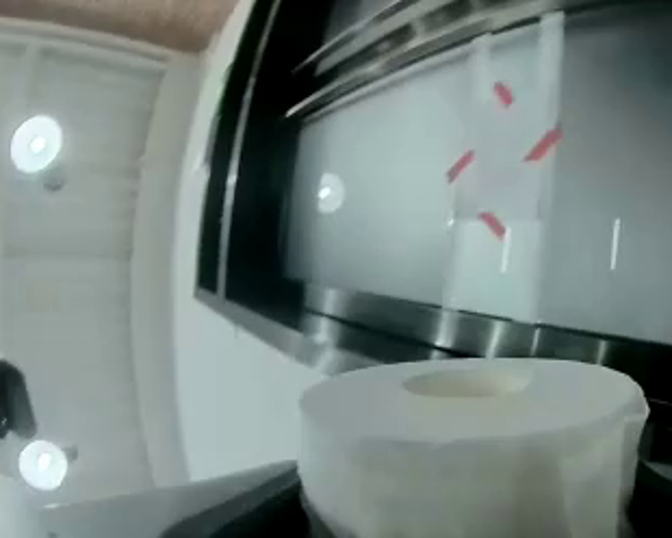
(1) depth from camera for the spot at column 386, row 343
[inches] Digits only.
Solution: 33.0
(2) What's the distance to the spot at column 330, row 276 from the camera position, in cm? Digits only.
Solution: 123.7
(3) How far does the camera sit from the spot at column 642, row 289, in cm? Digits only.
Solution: 38.2
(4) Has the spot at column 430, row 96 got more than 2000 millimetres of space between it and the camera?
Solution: no
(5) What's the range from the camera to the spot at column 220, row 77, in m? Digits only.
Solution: 3.131
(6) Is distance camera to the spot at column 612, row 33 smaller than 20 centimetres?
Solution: no
